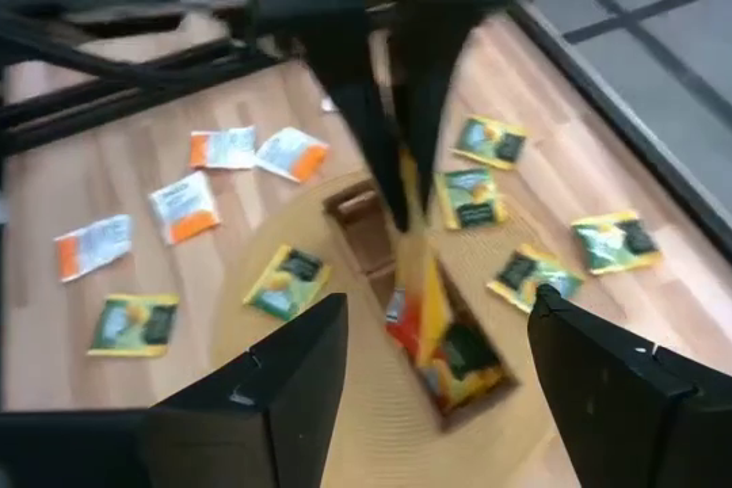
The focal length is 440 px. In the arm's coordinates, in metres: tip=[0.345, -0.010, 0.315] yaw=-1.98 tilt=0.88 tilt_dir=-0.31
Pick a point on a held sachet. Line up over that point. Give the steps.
Held sachet: at (424, 309)
Spot straight below the gripper: (459, 441)
Error right in the picture ≈ -0.008 m
Error up in the picture ≈ 0.014 m
Picture right, in the arm's axes = (cos(yaw), sin(yaw)) = (cos(-1.98), sin(-1.98)) = (-0.398, -0.917)
Picture up, in the arm's axes = (-sin(yaw), cos(yaw)) = (0.917, -0.398)
Move = error right × picture right + error up × picture up = -0.008 × (-0.398, -0.917) + 0.014 × (0.917, -0.398) = (0.016, 0.002) m
Goal = tip + move = (0.345, -0.010) + (0.016, 0.002) = (0.361, -0.008) m
Distance to move = √(0.016² + 0.002²) = 0.016 m
Lined up before moving (within 0.02 m)? 0.016 < 0.02, so yes
